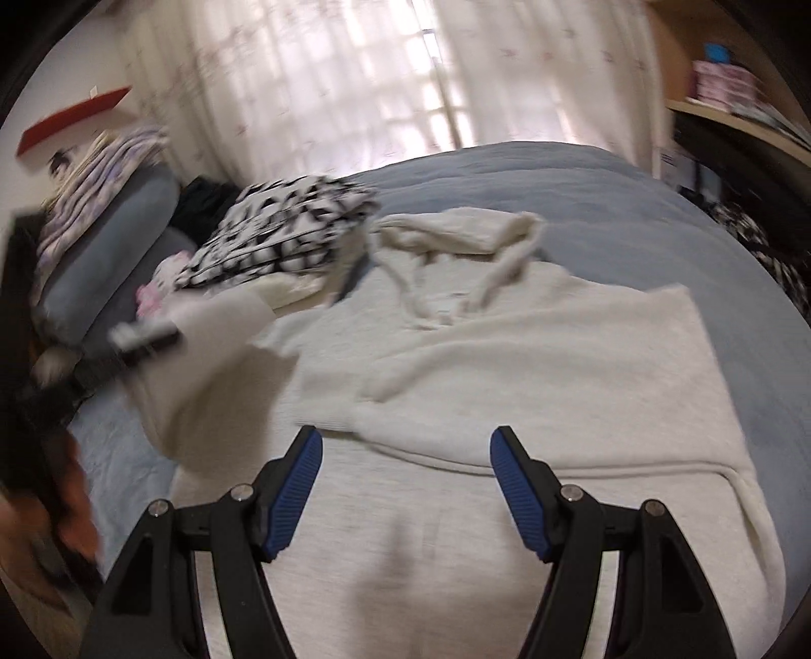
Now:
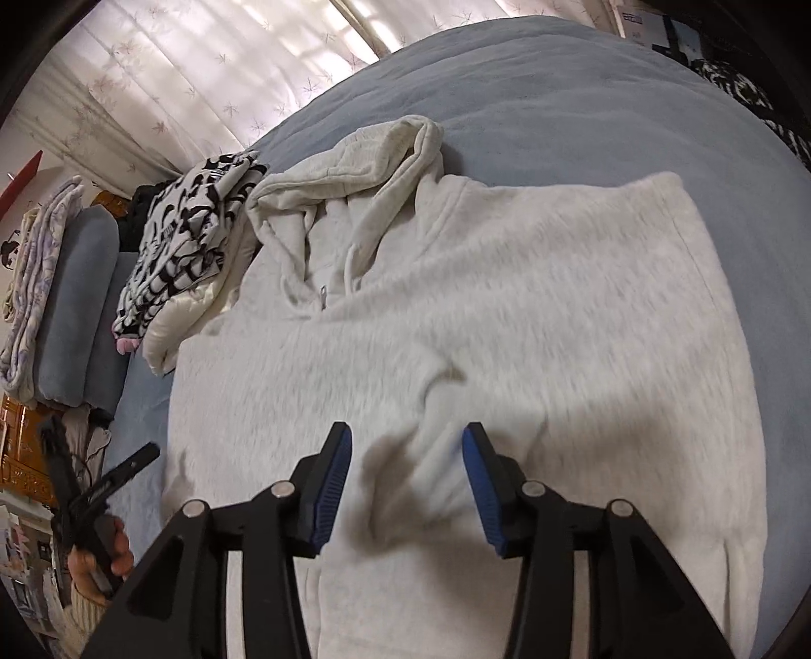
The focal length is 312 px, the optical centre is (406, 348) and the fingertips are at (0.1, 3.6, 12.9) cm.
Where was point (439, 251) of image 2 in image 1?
[546, 306]
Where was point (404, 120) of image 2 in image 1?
[525, 215]
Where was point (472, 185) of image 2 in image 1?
[565, 272]
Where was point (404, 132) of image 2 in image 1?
[520, 223]
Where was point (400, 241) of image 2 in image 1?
[513, 295]
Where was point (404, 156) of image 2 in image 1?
[514, 240]
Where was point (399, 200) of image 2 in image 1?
[512, 268]
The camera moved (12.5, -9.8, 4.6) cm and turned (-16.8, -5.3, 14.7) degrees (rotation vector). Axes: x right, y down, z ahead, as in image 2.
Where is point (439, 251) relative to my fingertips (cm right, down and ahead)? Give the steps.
Match in image 1: (546, 306)
Lens distortion: too large to triangulate
Estimated depth ≈ 22.1 cm
Right of the camera ≈ 2.4 cm
Down from the camera ≈ -7.2 cm
Offset = (right, down, depth) − fingertips = (2.4, -7.2, 22.1) − (0.1, 3.6, 12.9) = (2.3, -10.8, 9.2) cm
Between the fingers? no
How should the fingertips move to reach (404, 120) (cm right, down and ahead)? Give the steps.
Match in image 1: (525, 215)
Lens distortion: too large to triangulate
Estimated depth ≈ 22.4 cm
Right of the camera ≈ -0.2 cm
Down from the camera ≈ -20.4 cm
Offset = (right, down, depth) − fingertips = (-0.2, -20.4, 22.4) − (0.1, 3.6, 12.9) = (-0.3, -24.0, 9.5) cm
Between the fingers? no
